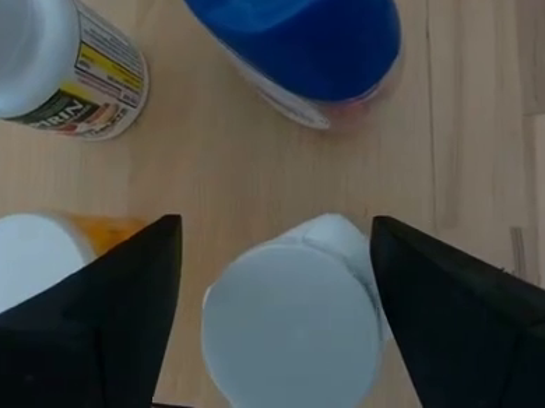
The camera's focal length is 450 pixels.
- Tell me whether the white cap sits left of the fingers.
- Yep.
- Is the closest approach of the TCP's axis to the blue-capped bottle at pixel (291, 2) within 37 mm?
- Nope.
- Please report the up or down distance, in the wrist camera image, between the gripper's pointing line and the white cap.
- Down by 17 mm.
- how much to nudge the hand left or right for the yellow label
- Left by 61 mm.
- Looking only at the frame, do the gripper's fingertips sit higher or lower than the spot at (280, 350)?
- Higher.
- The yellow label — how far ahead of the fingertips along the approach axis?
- Roughly 74 mm.
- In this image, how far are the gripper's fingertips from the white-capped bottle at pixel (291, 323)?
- Roughly 21 mm.
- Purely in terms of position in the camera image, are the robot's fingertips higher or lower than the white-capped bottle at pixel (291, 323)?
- Higher.
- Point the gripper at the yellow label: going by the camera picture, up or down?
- Up.
